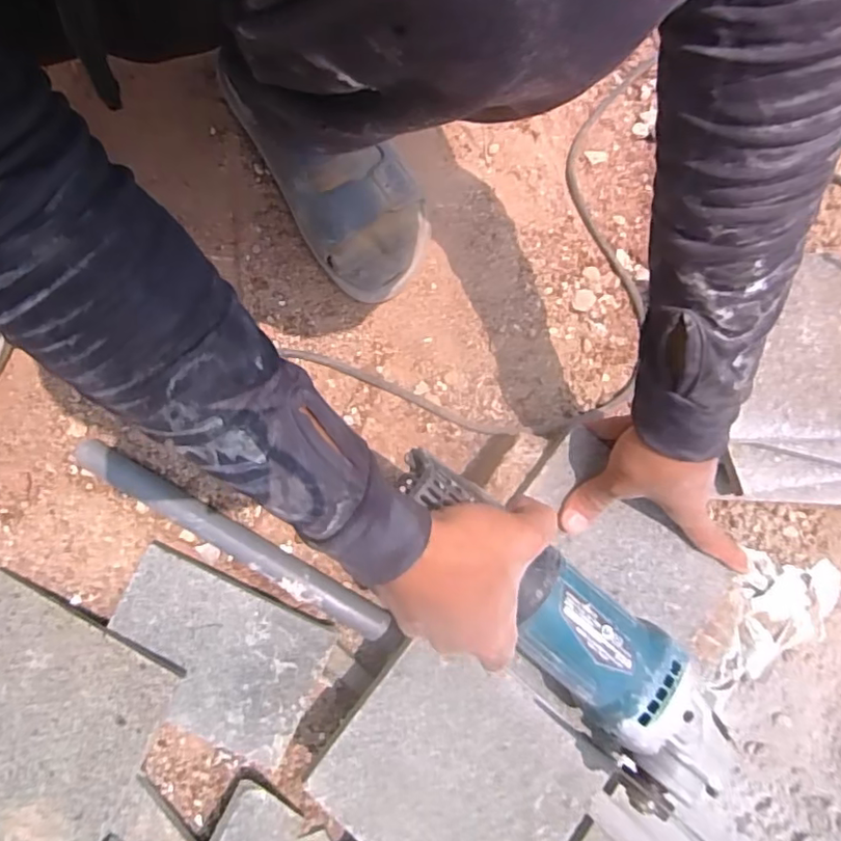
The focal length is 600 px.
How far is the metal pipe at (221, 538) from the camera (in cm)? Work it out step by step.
Edge pixels: (77, 447), (388, 632)
Physical size: about 26.6 cm
Size in pixels = sqrt((388 - 77)^2 + (632 - 447)^2) = 362 px
Depth = focal length * physical size / size in pixels = 600 * 26.6 / 362 = 44.1 cm
